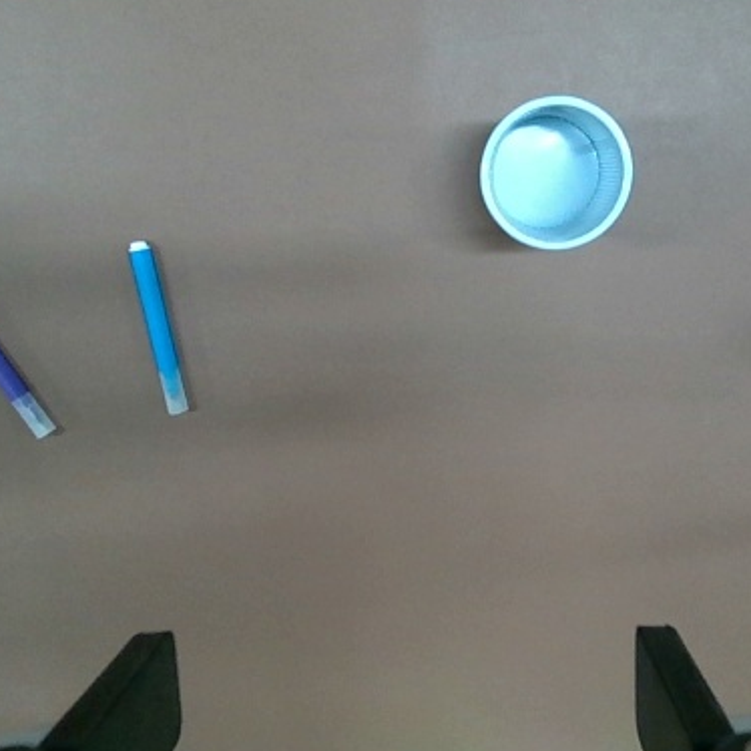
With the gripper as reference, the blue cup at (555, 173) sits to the right.
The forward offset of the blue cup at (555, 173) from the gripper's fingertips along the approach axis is 41 centimeters.
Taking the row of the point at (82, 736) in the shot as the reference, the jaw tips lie above it.
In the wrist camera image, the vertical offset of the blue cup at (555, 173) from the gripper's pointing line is 14 centimeters up.
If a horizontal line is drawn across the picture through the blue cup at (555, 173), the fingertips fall below it.
